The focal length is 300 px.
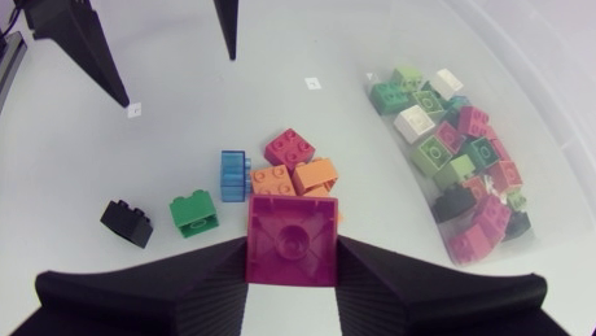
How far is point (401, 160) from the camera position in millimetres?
295

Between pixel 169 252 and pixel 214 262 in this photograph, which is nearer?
pixel 214 262

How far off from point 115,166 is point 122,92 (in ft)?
0.346

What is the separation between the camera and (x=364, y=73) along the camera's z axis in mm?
354

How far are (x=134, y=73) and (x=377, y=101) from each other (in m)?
0.284

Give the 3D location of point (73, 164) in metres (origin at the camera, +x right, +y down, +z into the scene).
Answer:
(-0.220, -0.003, 0.228)

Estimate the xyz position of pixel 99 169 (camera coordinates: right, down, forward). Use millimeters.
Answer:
(-186, 2, 232)

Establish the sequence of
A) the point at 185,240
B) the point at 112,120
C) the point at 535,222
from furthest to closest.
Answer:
the point at 112,120 → the point at 185,240 → the point at 535,222

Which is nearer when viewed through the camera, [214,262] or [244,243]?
[214,262]

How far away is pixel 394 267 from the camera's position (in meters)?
0.063

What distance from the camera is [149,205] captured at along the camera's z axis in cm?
22.6

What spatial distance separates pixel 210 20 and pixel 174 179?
248 millimetres

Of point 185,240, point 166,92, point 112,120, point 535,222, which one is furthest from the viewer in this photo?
point 166,92

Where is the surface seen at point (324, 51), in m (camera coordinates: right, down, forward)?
(0.035, -0.152, 0.363)

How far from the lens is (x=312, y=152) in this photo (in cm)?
25.7

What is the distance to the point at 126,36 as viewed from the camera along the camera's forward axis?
0.325 m

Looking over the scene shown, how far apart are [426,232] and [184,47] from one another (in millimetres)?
346

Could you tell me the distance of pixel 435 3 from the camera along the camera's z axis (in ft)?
0.590

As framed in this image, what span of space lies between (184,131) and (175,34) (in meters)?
0.167

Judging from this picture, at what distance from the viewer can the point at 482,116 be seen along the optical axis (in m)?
0.176

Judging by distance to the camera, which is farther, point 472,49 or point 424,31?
point 424,31

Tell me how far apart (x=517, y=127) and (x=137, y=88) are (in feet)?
1.146

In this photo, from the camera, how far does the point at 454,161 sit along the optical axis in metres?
0.221
